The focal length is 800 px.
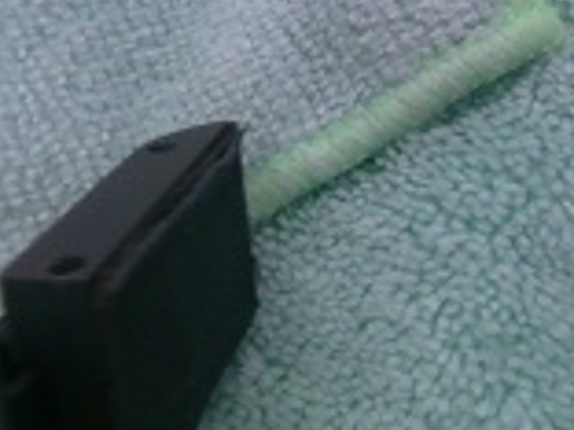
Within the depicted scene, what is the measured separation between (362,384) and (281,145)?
31 mm

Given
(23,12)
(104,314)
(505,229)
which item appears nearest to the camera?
(104,314)

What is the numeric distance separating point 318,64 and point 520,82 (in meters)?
0.026

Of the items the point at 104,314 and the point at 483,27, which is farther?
the point at 483,27

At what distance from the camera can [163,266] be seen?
0.256 ft

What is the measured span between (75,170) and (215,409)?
0.035 metres

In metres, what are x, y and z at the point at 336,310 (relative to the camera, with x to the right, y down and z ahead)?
(0.006, 0.011, 0.095)

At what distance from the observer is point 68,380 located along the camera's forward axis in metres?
0.073

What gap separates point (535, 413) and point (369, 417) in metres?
0.018

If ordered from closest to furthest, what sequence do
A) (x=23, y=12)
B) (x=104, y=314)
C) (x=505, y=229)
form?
(x=104, y=314), (x=505, y=229), (x=23, y=12)

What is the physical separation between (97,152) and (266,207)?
0.90 inches

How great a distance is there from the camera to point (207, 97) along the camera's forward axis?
10.7cm

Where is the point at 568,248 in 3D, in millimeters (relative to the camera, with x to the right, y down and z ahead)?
(33, 4, 90)

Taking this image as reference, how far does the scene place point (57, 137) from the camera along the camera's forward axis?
0.359ft

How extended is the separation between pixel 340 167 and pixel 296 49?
1.7 centimetres

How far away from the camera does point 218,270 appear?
8.9 centimetres

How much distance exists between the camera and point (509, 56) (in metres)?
0.099

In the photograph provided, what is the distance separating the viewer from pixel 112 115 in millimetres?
109

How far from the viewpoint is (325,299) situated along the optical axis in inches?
3.79

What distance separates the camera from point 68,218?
8.1 centimetres

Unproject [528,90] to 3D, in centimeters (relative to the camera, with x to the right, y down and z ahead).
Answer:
(3.1, -1.6, 9.8)

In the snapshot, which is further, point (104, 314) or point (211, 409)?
point (211, 409)

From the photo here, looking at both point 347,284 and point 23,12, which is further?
point 23,12
